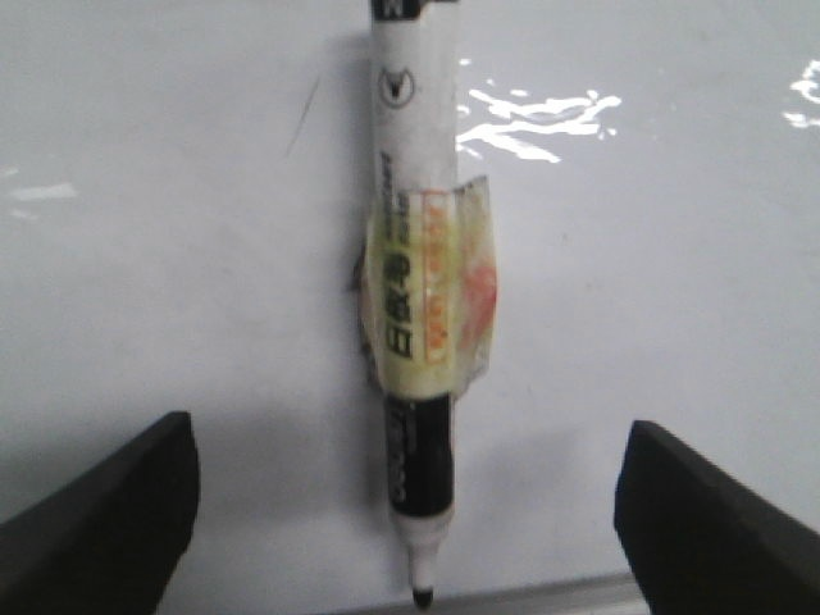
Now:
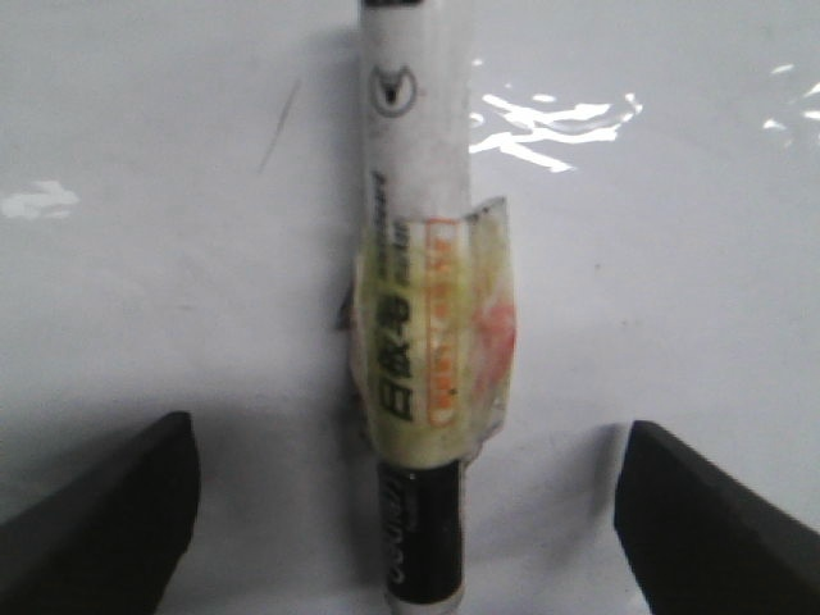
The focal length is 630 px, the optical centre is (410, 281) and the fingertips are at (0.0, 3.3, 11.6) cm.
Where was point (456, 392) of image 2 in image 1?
[447, 334]
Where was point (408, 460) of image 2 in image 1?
[409, 391]
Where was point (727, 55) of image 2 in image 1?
[669, 57]
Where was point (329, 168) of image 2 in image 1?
[345, 152]
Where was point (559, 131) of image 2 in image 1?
[532, 122]
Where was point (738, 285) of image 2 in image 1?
[683, 252]
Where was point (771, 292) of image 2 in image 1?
[711, 259]
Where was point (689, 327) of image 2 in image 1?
[643, 289]
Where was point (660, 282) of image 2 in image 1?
[617, 250]
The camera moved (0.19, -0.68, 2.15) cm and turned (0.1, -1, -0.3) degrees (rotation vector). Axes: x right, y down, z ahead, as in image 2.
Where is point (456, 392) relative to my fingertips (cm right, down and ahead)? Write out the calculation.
Same point in image 1: (447, 334)
Lens distortion: small
Corrected for the turn = (447, 334) rotated by (-0.1, 1, 0.3) degrees = (458, 335)
Disparity in y = 335 - 392 = -57 px
Pixels from centre = 335 - 281 = 54 px
Depth = (focal length · move down - pixels from centre · move ahead) / disparity = (630 · (-0.68) - 54 · 2.15) / (-57) = (-428.4 - 116.1) / (-57) = -544.5 / (-57) = 9.6 cm
Right of the camera = (x - centre x) · depth / focal length = (456 - 410) · 9.6 / 630 = 0.7 cm
Down from the camera = (y - centre y) · depth / focal length = (392 - 281) · 9.6 / 630 = 1.7 cm
From the fingertips = (right, down, depth) - fingertips = (0.7, 1.7, 9.6) - (0.0, 3.3, 11.6) = (0.7, -1.6, -2.0) cm
Would the fingertips close on that exact spot? no
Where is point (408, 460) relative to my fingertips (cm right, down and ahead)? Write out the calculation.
Same point in image 1: (409, 391)
Lens distortion: small
Corrected for the turn = (409, 391) rotated by (-0.1, 1, 0.3) degrees = (419, 392)
Disparity in y = 392 - 460 = -68 px
Pixels from centre = 392 - 281 = 111 px
Depth = (focal length · move down - pixels from centre · move ahead) / disparity = (630 · (-0.68) - 111 · 2.15) / (-68) = (-428.4 - 238.65) / (-68) = -667.05 / (-68) = 9.8 cm
Right of the camera = (x - centre x) · depth / focal length = (408 - 410) · 9.8 / 630 = 0.0 cm
Down from the camera = (y - centre y) · depth / focal length = (460 - 281) · 9.8 / 630 = 2.8 cm
From the fingertips = (right, down, depth) - fingertips = (0.0, 2.8, 9.8) - (0.0, 3.3, 11.6) = (0.0, -0.5, -1.8) cm
Would the fingertips close on that exact spot? maybe
